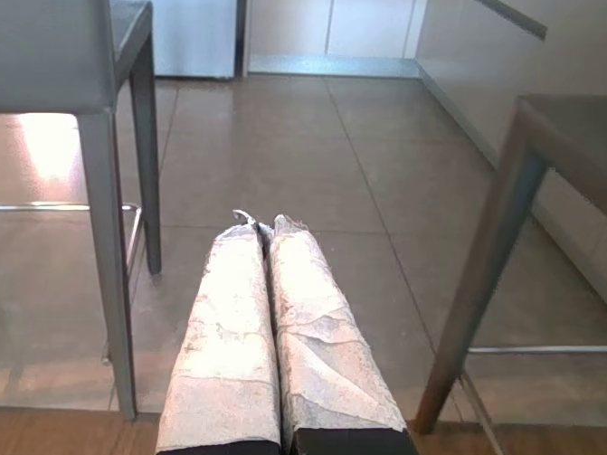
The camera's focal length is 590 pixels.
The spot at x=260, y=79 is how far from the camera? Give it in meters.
2.541 m.
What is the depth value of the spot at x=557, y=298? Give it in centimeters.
138.1 cm.
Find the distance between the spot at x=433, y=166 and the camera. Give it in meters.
1.928 m.
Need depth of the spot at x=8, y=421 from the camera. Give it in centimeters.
89.4 cm.
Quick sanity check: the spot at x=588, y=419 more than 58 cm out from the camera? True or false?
True.
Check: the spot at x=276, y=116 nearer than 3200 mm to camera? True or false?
True.
